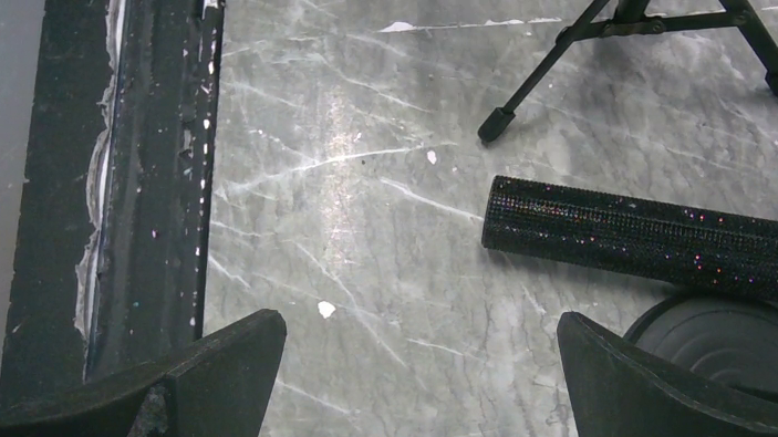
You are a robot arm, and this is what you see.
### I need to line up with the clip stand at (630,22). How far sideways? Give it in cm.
right 11.2 cm

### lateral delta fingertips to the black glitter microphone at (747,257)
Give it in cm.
right 15.2 cm

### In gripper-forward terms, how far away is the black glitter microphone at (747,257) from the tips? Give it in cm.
6.5 cm

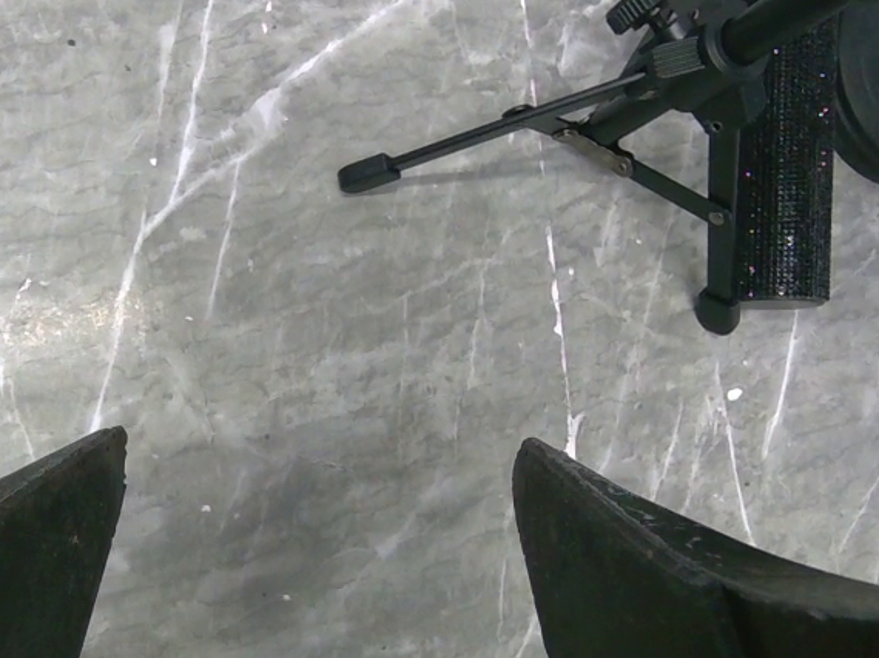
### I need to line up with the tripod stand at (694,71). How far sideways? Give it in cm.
right 11.0 cm

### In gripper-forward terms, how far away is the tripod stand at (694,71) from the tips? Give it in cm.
11.5 cm

